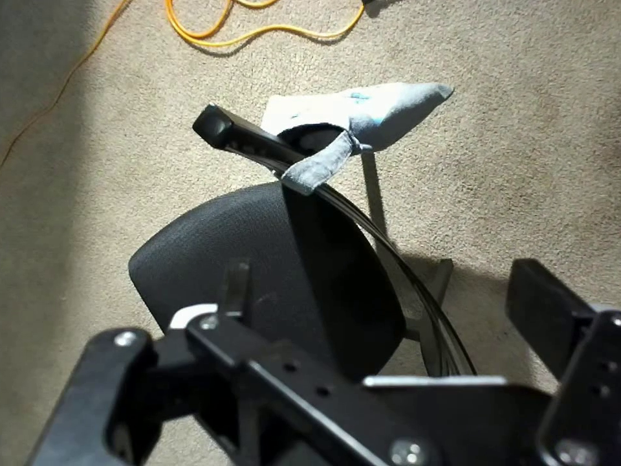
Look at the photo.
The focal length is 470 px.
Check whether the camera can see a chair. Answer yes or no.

yes

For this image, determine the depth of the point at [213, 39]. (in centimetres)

approximately 116 centimeters

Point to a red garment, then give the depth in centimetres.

I don't see any red garment in this image.

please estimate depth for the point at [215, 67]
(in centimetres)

approximately 117 centimeters

